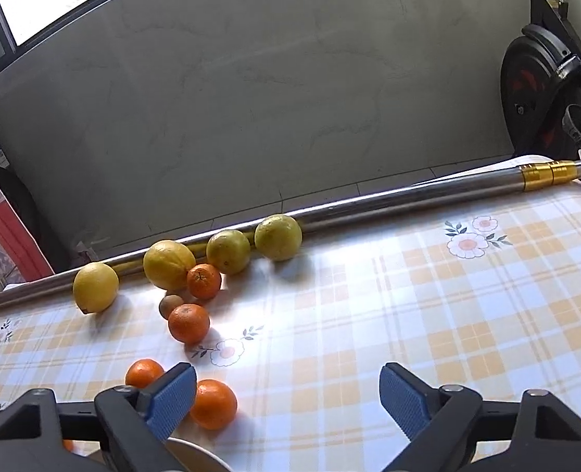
Input: which is nearer, the orange @ <213, 404> or point <579, 100>
Output: orange @ <213, 404>
Input: which is nearer, point <278, 164> or point <478, 373>
Output: point <478, 373>
Input: which is nearer, point <201, 82> or point <237, 431>
Output: point <237, 431>
